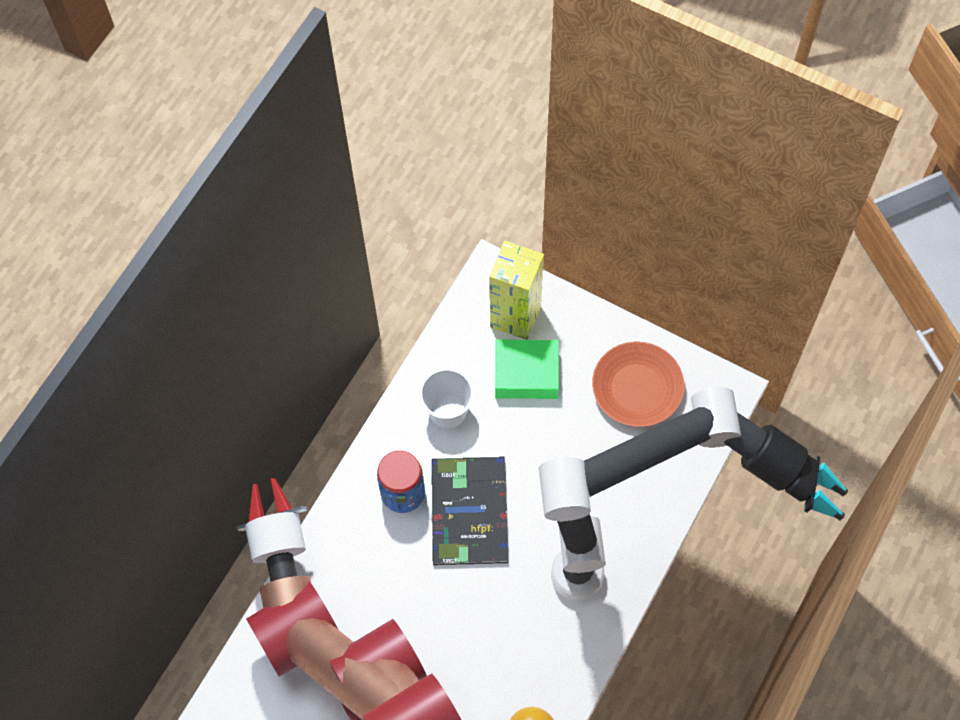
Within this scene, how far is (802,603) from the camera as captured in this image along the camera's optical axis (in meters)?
3.130

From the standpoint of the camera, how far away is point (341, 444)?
11.015 ft

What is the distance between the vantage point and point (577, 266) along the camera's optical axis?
3269 millimetres

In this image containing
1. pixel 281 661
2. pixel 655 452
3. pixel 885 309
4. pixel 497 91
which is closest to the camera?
pixel 655 452

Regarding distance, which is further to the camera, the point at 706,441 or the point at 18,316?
the point at 18,316

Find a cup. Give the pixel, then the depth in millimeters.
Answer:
[446,396], 2640 millimeters

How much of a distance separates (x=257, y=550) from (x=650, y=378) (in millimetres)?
697

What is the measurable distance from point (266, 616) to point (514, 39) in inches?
71.14

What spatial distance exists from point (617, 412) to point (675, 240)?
48.3 cm

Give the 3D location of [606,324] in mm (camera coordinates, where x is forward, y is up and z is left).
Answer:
(2692, 59, -208)

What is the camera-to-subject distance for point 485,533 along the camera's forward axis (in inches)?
99.92

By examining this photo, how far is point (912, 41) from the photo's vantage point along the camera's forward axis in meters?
3.729

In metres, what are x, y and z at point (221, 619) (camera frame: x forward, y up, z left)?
(3.215, -0.511, 0.509)

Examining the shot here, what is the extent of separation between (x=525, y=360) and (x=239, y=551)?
3.029ft

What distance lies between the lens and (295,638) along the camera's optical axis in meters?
2.344

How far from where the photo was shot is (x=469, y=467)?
258.2 cm

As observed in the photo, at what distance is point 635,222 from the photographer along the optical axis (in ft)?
9.805

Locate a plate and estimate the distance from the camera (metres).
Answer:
[638,383], 2.645 metres

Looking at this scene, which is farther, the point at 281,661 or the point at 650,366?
the point at 650,366
